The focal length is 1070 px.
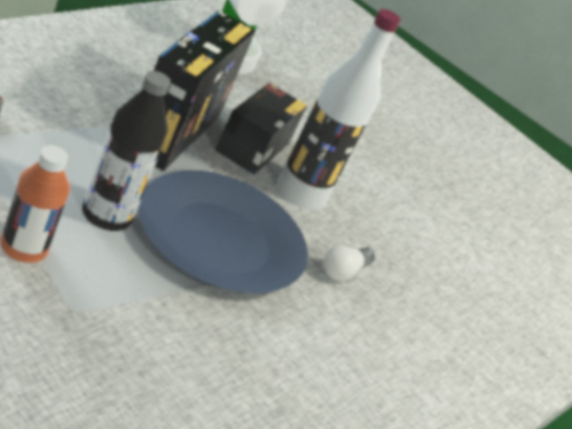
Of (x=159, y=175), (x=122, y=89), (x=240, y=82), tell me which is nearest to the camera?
(x=159, y=175)

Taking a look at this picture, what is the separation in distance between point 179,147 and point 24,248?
0.323 meters

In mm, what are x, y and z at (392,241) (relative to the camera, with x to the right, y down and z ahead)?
(150, 38, 1528)

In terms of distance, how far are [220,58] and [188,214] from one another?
0.212 m

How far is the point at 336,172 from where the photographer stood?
148.0 centimetres

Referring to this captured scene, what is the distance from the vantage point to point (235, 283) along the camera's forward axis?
4.282 feet

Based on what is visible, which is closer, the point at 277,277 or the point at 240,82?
the point at 277,277

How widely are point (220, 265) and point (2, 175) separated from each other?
0.961ft

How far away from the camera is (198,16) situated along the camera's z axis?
1826 millimetres

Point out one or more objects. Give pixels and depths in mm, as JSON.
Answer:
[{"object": "box", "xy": [200, 79], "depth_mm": 1358}, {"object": "bulb", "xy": [347, 261], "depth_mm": 1382}]

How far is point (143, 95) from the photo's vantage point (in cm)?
122.0

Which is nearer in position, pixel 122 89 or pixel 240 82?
pixel 122 89

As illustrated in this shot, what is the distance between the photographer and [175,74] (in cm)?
136.7

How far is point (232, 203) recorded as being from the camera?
4.721 feet

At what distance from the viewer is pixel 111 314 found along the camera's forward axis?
1.205 metres

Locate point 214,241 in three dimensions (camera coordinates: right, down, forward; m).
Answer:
(-0.091, 0.035, 1.367)

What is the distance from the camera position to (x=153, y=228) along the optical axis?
132.1cm

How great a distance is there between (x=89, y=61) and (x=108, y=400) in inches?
25.39
